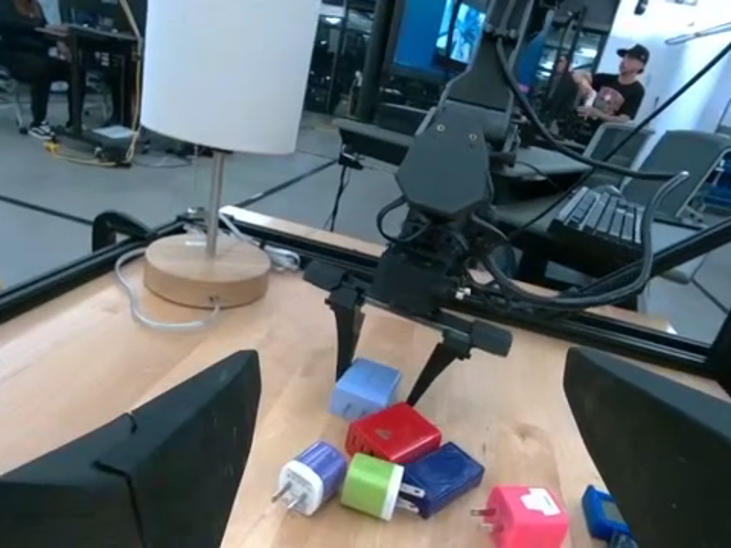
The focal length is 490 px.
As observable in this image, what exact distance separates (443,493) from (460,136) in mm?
244

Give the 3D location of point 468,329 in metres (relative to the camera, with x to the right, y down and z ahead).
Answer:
(0.083, 0.045, 0.398)

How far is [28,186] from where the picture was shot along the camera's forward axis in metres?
3.23

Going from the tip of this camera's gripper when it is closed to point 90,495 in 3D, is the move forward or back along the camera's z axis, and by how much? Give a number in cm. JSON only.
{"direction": "back", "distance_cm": 5.7}

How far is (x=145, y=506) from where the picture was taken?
6.2cm

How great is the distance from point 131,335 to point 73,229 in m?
2.75

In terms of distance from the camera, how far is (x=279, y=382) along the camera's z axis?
43.0 centimetres

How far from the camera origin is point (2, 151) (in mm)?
3809

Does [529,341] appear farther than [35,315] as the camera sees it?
Yes

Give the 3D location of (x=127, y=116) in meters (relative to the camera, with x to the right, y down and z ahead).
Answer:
(-2.192, -1.449, 4.525)

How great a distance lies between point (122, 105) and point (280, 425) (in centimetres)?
492.3

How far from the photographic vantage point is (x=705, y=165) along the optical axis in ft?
5.01

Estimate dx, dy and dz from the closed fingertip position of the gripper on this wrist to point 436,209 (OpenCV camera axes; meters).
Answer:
(0.038, -0.064, 0.227)

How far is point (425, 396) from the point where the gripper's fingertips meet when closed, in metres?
0.36

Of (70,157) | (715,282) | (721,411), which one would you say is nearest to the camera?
(721,411)

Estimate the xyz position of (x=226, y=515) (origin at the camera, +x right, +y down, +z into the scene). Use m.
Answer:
(-0.025, 0.044, 0.089)

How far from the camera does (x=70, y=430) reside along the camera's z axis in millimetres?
334

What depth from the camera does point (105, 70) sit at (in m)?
4.41

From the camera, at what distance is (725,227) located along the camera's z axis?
542 millimetres

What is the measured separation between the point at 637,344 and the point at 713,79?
16.547 ft

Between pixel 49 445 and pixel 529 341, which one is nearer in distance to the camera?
pixel 49 445

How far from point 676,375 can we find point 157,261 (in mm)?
619

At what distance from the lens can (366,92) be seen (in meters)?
1.11

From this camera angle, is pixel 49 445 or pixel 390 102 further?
pixel 390 102

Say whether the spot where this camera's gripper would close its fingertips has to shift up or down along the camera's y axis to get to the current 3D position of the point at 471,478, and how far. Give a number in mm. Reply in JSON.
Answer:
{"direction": "down", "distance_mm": 123}

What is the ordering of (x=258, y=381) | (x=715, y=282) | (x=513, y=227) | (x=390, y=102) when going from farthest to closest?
(x=715, y=282), (x=390, y=102), (x=513, y=227), (x=258, y=381)

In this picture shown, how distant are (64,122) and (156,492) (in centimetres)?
532.9
